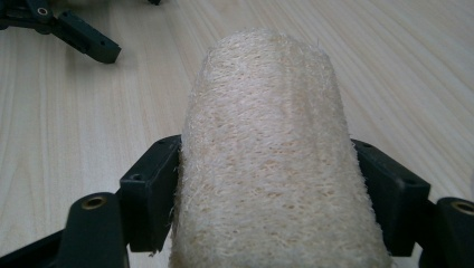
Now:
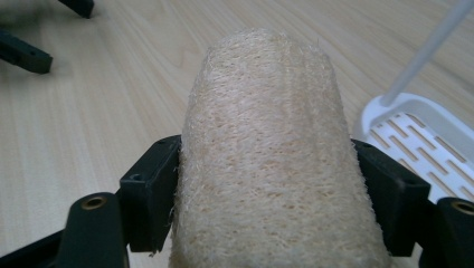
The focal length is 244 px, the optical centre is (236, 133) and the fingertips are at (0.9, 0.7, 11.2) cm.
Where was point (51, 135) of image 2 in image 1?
[113, 135]
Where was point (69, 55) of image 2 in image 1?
[136, 44]
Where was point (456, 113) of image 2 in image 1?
out of view
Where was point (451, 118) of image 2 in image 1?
out of view
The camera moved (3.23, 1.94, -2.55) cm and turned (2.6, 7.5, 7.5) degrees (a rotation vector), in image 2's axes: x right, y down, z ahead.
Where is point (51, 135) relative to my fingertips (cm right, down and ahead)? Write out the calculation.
Same point in image 1: (113, 135)
Lens distortion: small
With the camera's turn undone = (113, 135) rotated by (-2.6, -7.5, -7.5) degrees = (72, 166)
Shift in y = 166 - 135 = 31 px
Pixels from centre = 166 - 133 = 33 px
Depth = (focal length × move down - pixels from centre × move ahead) / shift = (244 × 1.94 - 33 × (-2.55)) / 31 = (473.36 - (-84.15)) / 31 = 557.51 / 31 = 18.0 cm
Right of the camera ≈ -13.8 cm
Down from the camera ≈ 0.1 cm
From the fingertips = (right, down, depth) - fingertips = (-13.8, 0.1, 18.0) - (0.9, 0.7, 11.2) = (-14.7, -0.6, 6.8) cm
Would closing now pinch that exact spot? no
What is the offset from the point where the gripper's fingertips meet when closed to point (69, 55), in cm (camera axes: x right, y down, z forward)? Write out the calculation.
Same point in image 1: (136, 44)
Lens distortion: small
With the camera's turn undone = (136, 44) rotated by (-2.6, -7.5, -7.5) degrees = (87, 67)
Shift in x = 87 - 69 = 18 px
Pixels from centre = 87 - 236 = -149 px
Depth = (focal length × move right - pixels from centre × move ahead) / shift = (244 × 3.23 - (-149) × (-2.55)) / 18 = (788.12 - 379.95) / 18 = 408.17 / 18 = 22.7 cm
Right of the camera ≈ -15.7 cm
Down from the camera ≈ -7.4 cm
From the fingertips = (right, down, depth) - fingertips = (-15.7, -7.4, 22.7) - (0.9, 0.7, 11.2) = (-16.6, -8.1, 11.5) cm
Would closing now pinch that exact spot? no
